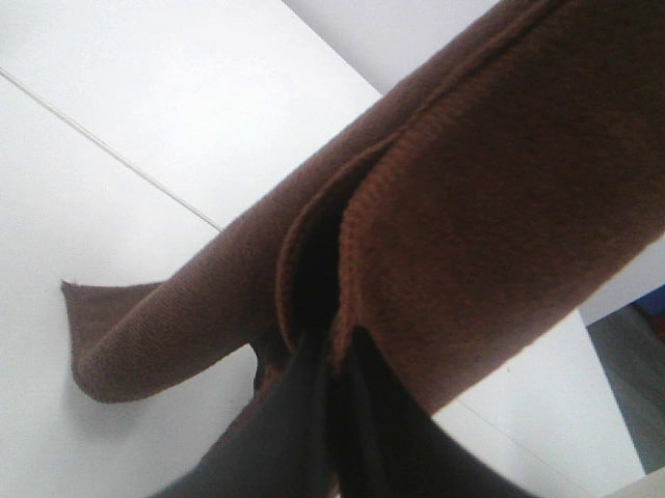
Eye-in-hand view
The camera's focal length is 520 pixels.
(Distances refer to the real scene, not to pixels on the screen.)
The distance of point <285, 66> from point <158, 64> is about 178 mm.
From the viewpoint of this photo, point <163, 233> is 330 mm away.
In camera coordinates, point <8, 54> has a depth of 333 mm.
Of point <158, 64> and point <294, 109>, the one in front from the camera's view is point <158, 64>.
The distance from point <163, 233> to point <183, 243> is 14 mm.
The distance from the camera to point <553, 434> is 492 mm.
